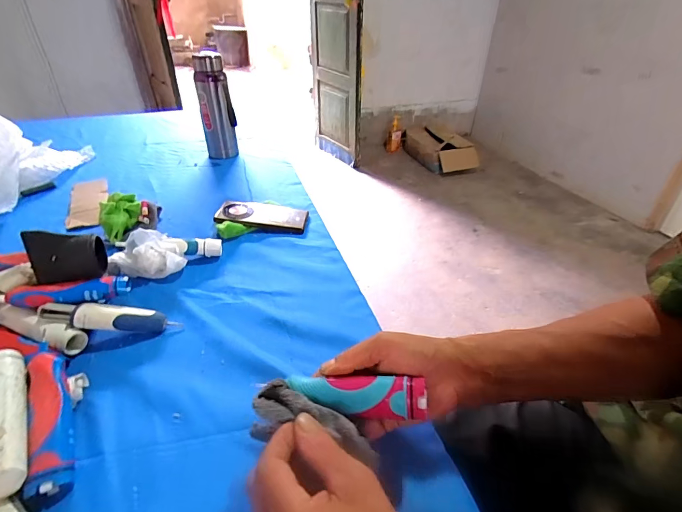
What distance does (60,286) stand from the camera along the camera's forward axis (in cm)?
44.8

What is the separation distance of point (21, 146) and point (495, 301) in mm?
1454

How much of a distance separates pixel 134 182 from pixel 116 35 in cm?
188.7

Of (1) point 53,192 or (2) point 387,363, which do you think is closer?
(2) point 387,363

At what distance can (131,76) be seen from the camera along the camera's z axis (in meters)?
2.222

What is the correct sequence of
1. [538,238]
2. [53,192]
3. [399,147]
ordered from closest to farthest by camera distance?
[53,192]
[538,238]
[399,147]

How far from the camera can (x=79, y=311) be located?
0.436 meters

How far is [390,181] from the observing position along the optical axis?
2153mm

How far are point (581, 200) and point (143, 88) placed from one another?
2701 millimetres

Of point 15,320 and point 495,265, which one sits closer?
point 15,320

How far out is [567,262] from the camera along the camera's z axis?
63.53 inches

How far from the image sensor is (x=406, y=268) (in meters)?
1.496

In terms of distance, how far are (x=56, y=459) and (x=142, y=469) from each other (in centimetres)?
6.9

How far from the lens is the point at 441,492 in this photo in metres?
0.324

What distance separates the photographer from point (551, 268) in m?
1.569

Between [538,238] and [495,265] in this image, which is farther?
[538,238]

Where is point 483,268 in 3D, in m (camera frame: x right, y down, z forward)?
(0.599, 0.054, 1.552)

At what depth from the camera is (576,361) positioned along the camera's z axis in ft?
1.061

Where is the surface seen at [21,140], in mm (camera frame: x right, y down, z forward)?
(-690, -249, 795)

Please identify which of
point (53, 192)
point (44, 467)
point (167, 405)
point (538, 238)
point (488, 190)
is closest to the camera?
point (44, 467)

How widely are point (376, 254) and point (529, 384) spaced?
126.6 cm

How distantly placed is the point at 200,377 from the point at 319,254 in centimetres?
26.9

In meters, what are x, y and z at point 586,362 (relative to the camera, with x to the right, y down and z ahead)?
(0.214, 0.092, 0.321)
